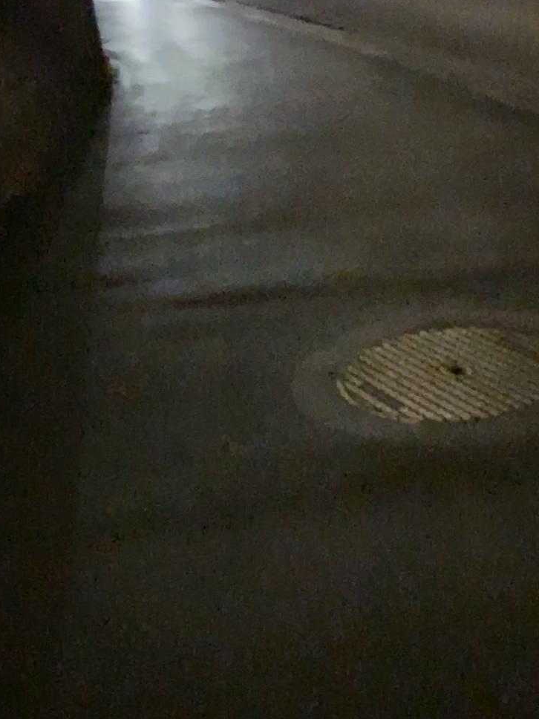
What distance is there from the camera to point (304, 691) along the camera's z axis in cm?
220

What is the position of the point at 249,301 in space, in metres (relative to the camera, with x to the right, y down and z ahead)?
(-0.07, -0.21, 4.25)

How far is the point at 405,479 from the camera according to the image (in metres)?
2.94

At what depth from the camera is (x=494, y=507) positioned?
109 inches

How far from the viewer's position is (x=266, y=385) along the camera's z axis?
356 cm

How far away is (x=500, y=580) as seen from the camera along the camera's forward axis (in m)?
2.48

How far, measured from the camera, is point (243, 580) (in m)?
2.58

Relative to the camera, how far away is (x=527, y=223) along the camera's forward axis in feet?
15.6

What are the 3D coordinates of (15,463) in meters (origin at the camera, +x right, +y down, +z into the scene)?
(-0.71, 0.29, 3.26)

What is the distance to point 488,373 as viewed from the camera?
3470 millimetres

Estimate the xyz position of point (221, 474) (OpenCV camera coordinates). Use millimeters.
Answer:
(-126, 300, 3063)

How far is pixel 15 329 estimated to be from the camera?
13.9 feet
